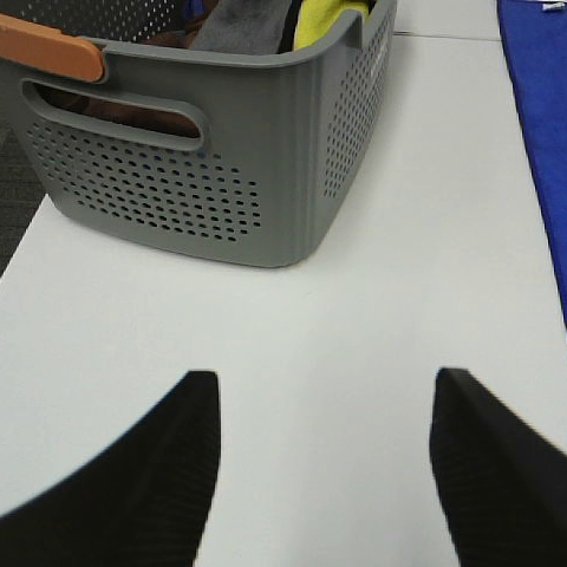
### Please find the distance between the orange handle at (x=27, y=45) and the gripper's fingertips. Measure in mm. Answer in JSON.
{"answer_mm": 307}

